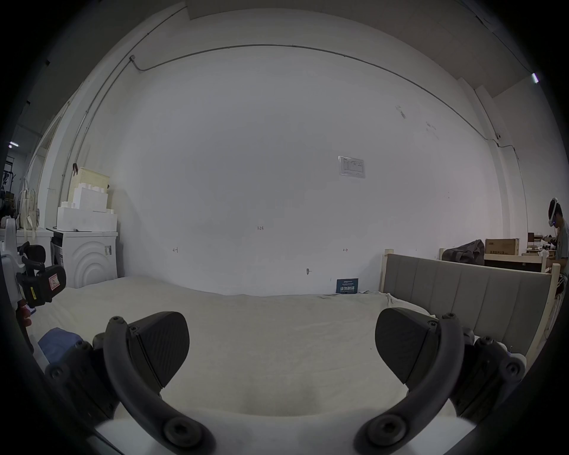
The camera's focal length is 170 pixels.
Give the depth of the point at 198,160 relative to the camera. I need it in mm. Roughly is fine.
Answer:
1119
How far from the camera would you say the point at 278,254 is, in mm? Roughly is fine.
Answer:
1126
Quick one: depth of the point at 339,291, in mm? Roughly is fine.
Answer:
1137
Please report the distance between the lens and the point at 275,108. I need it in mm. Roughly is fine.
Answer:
1168
